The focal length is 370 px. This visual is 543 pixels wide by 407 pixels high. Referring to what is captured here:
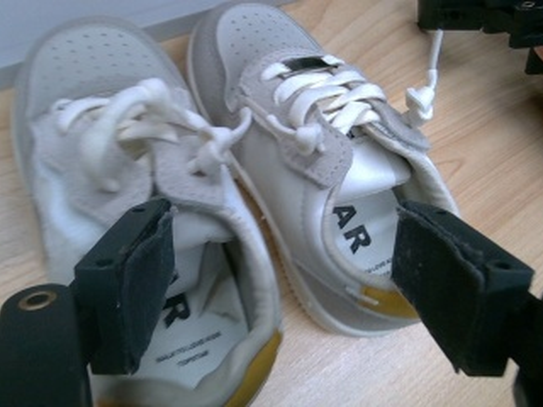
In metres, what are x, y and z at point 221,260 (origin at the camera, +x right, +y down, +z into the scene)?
(-0.018, 0.021, 0.133)

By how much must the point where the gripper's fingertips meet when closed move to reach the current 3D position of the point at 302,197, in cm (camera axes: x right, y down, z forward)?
(0.8, -1.0, 1.3)

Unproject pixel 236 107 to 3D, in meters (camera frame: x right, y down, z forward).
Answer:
(-0.014, -0.037, 0.143)

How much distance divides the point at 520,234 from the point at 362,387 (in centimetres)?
13.0

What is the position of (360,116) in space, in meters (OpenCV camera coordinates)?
(0.032, -0.031, 0.134)

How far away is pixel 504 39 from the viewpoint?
0.265 m

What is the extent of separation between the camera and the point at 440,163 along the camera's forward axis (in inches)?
8.47

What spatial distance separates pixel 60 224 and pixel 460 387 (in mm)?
185

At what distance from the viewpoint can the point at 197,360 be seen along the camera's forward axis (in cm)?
12.6

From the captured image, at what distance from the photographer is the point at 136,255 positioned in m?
0.068

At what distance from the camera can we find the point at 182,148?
0.355 ft

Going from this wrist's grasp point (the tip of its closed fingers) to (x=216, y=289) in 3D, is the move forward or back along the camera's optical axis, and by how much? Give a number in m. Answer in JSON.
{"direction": "forward", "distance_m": 0.019}

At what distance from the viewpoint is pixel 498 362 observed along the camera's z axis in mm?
70

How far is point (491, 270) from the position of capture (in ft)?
0.215

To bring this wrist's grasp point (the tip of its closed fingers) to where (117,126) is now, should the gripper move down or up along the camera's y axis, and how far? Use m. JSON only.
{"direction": "up", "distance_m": 0.029}

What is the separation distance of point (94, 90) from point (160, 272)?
0.285ft

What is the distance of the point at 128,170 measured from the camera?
10.2 cm

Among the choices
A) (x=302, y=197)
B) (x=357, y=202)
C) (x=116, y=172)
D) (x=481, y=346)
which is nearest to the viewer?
(x=481, y=346)

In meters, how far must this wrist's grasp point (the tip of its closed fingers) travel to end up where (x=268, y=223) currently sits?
0.030

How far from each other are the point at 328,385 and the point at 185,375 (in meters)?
0.068

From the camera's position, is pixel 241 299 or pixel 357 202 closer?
pixel 241 299

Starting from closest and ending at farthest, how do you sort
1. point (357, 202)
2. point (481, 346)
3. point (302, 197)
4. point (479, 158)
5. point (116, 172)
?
point (481, 346) → point (116, 172) → point (302, 197) → point (357, 202) → point (479, 158)

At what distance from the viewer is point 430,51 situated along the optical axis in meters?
0.241

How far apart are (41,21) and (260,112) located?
12.1 cm

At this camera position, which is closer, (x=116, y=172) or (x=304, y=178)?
(x=116, y=172)

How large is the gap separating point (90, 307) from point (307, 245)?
0.256 ft

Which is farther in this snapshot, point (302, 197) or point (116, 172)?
point (302, 197)
